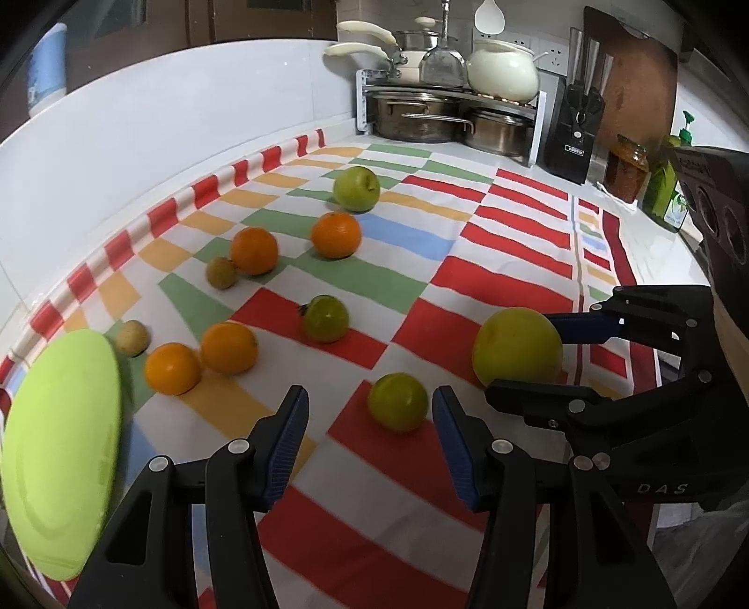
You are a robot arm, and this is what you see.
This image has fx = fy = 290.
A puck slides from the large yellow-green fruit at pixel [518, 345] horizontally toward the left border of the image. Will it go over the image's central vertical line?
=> yes
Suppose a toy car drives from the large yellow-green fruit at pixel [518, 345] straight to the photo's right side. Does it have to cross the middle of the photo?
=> no
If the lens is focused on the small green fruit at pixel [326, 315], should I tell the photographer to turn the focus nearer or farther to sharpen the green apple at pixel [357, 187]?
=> farther
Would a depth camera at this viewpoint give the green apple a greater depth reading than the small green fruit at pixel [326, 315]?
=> yes
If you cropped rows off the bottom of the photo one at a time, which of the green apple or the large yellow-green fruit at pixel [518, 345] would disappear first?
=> the large yellow-green fruit
